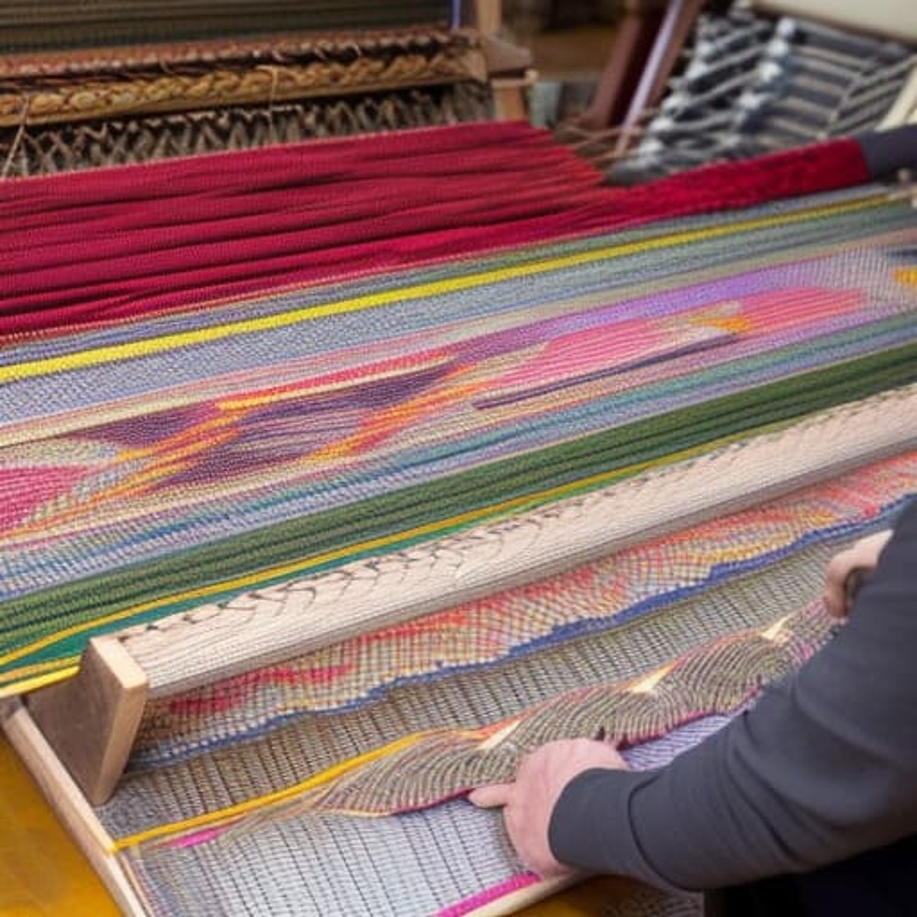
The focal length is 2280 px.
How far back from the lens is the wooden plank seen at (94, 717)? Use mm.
1696
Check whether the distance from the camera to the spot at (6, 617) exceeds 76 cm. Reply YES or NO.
YES
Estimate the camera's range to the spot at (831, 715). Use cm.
155.5
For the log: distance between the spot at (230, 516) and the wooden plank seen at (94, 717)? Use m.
0.331
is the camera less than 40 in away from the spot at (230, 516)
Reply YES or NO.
NO
